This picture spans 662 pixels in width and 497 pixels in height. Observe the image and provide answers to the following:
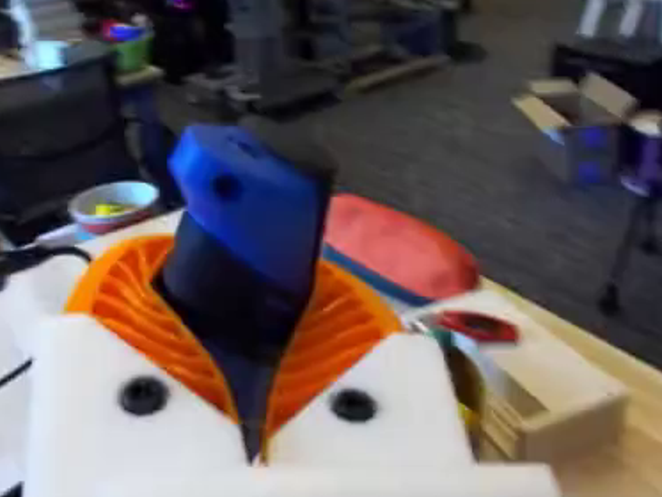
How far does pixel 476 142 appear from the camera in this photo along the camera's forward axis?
3.74 meters

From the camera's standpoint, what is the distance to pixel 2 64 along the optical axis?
8.196ft

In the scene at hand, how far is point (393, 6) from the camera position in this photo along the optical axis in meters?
4.90

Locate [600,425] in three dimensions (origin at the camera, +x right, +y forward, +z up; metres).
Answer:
(0.234, 0.615, -0.155)

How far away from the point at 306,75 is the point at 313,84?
0.16 metres

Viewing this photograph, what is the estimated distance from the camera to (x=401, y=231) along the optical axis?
809 millimetres

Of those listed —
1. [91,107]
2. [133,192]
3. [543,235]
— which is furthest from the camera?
[543,235]

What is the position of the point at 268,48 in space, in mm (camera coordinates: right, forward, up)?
(-407, 4184, 1308)

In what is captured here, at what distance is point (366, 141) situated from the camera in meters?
3.81

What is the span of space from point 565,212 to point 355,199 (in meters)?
2.35

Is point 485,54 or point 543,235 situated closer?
point 543,235

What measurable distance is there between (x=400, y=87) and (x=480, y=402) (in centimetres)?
430.4

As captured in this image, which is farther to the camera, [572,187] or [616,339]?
[572,187]

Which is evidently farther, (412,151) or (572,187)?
(412,151)

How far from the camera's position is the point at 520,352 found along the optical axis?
0.66 meters

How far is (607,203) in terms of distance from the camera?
9.983ft

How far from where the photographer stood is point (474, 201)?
10.198ft

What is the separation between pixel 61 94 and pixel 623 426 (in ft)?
5.55

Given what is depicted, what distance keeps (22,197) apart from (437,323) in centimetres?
148.4

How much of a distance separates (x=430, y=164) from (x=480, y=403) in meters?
3.03

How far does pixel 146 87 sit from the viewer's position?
2308 millimetres

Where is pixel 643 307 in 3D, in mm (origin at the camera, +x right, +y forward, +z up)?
(1036, 2345, -197)

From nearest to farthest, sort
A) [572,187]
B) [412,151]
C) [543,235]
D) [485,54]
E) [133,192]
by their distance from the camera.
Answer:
[133,192] < [543,235] < [572,187] < [412,151] < [485,54]
